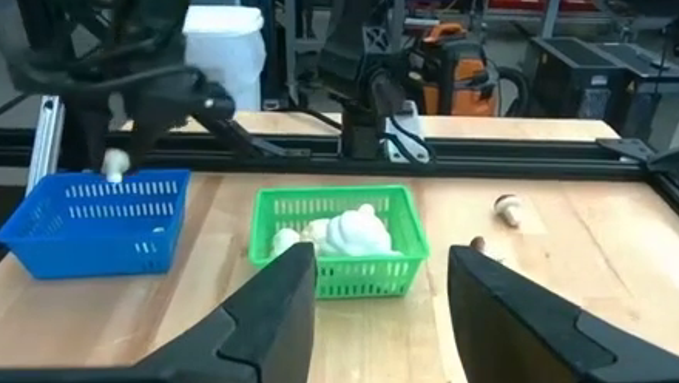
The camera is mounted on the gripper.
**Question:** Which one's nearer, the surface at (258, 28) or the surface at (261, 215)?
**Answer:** surface at (261, 215)

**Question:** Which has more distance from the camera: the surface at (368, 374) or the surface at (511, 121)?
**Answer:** surface at (511, 121)

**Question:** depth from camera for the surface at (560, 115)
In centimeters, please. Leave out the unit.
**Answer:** 211.4

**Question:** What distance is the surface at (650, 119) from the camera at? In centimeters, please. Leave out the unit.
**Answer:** 204.8

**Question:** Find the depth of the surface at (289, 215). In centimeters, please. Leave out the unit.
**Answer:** 50.9

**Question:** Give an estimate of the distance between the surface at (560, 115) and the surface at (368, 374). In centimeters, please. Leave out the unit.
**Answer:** 201.2

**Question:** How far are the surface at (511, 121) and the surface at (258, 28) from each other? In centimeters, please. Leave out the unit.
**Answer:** 183.8

